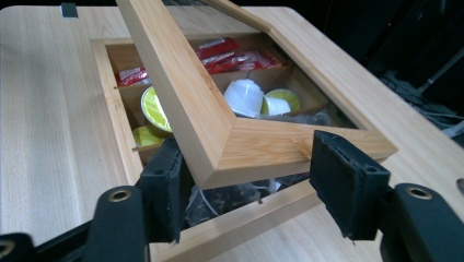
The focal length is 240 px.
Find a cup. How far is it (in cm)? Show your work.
Location: (244, 95)
Edge pixels: (226, 92), (262, 101)
Span in the image = √((262 − 226)² + (101 − 92)²) = 37 px
True span ≈ 4.0 cm
Depth = focal length × true span ÷ span in the image = 240 × 4.0 ÷ 37 = 25.9 cm
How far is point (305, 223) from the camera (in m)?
0.248
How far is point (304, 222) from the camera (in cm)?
24.8
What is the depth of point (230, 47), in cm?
29.0
